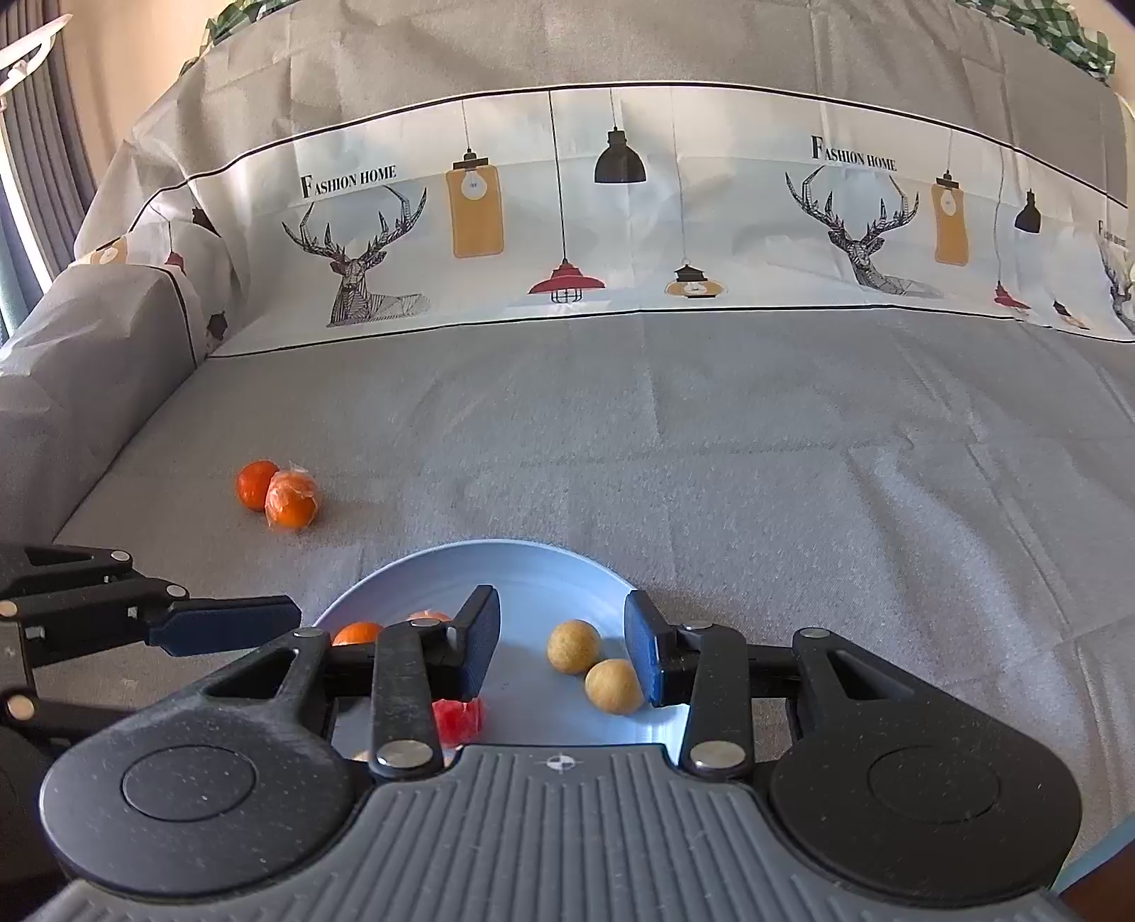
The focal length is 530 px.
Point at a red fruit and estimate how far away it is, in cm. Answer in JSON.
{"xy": [459, 721], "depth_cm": 20.4}
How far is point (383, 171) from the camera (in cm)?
53.3
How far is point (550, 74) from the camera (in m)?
0.471
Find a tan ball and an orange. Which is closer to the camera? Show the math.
Tan ball: pixel (573, 645), depth ~ 24.2 cm
Orange: pixel (254, 478), depth ~ 34.5 cm
Comparison: 24.2 < 34.5
Answer: tan ball
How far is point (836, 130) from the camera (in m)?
0.474
